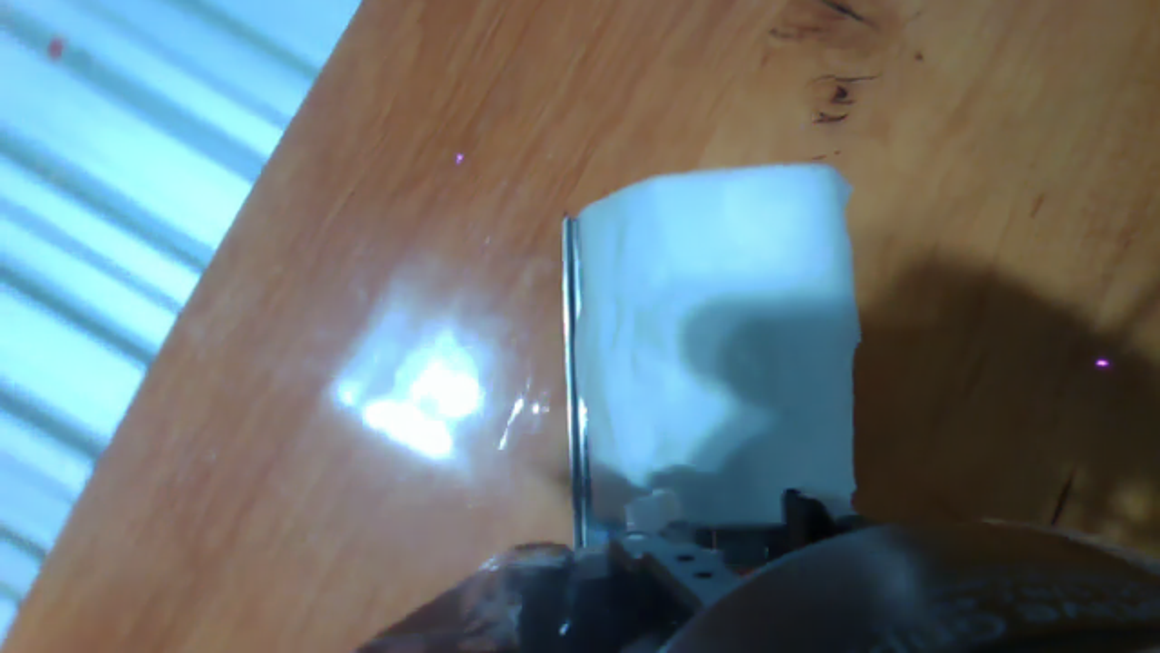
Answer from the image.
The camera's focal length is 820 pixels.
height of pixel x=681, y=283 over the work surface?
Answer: It's 4.3 in up.
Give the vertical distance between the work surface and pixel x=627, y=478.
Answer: Its height is 3.8 in.
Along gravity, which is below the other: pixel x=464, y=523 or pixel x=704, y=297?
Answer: It's pixel x=464, y=523.
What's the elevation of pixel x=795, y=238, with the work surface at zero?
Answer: It's 4.2 in up.
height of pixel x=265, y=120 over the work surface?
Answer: It's 0.0 in up.
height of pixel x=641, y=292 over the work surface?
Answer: Its height is 4.1 in.
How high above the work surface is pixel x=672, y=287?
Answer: Its height is 4.3 in.
